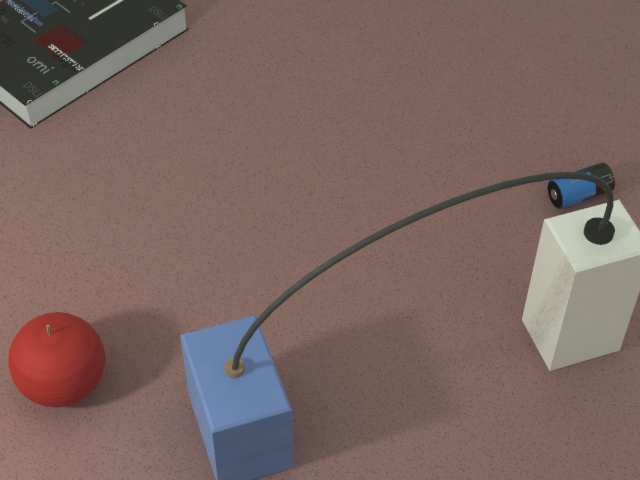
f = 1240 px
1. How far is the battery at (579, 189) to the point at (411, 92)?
In the real scene, the battery at (579, 189) and the point at (411, 92) are separated by 0.191 m, point to point.
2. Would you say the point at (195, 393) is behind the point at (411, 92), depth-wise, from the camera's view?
no
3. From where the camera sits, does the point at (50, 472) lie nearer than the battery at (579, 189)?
yes
